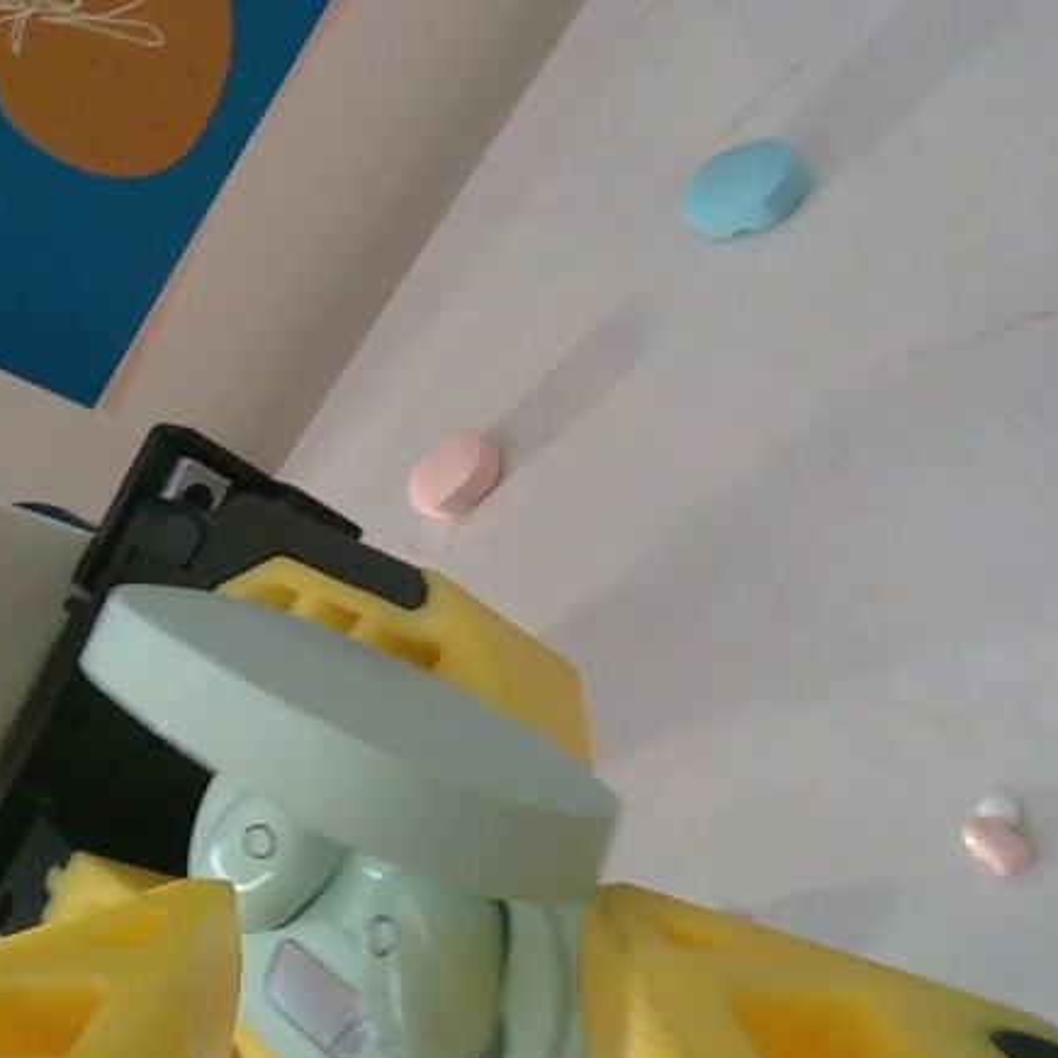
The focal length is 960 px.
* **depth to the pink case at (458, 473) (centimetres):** 56.3
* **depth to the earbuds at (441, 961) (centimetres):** 9.4
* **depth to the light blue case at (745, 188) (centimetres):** 47.2
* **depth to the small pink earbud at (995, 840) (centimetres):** 33.5
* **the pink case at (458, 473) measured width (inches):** 2.3
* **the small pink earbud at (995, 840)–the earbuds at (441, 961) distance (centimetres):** 32.2
